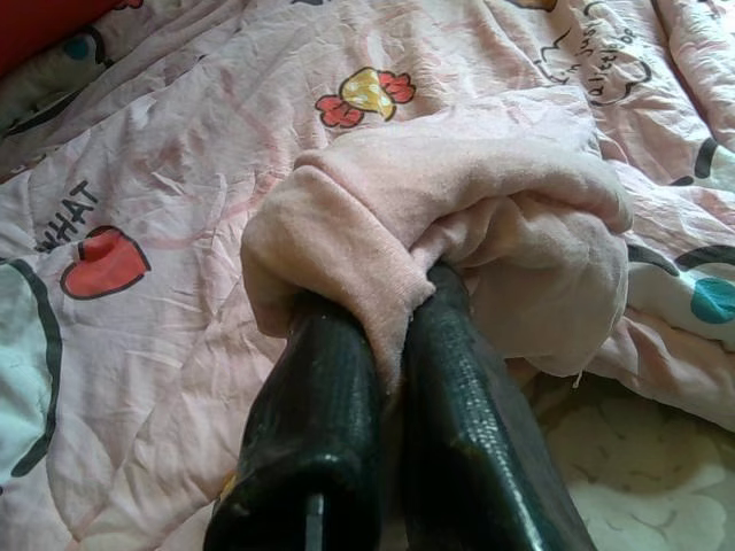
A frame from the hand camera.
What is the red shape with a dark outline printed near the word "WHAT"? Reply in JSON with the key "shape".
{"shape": "heart"}
Is the spot at pixel (603, 449) more in the foreground than the spot at pixel (261, 88)? (yes/no)
yes
Can you tell me whether the small pink cloth seen at (459, 208) or the spot at pixel (688, 144) is closer to the camera?
I'd say the small pink cloth seen at (459, 208).
How far are the small pink cloth seen at (459, 208) and the spot at pixel (261, 88) from each other, in millimeters?
Around 439 mm.
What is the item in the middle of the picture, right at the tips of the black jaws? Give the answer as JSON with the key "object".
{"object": "pink cloth"}
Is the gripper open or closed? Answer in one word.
Closed
